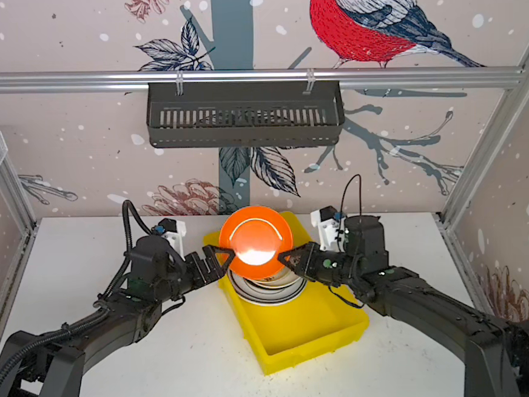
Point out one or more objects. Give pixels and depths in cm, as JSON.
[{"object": "black hanging wire basket", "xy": [181, 115], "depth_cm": 97.1}]
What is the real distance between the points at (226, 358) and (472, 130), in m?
0.822
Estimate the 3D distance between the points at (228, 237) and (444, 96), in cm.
61.4
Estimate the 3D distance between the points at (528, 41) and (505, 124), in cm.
18.3
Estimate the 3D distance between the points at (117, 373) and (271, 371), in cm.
32.9
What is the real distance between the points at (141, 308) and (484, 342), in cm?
46.0
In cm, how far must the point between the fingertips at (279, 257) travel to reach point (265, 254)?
2.9
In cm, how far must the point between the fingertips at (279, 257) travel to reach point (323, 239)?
10.7
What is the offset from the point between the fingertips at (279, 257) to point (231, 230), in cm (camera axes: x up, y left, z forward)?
5.4, 10.0, -0.2
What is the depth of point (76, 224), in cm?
125.1
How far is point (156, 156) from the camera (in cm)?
115.1
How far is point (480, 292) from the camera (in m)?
1.140
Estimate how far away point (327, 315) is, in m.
1.041
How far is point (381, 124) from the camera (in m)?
1.084
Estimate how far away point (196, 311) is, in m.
1.044
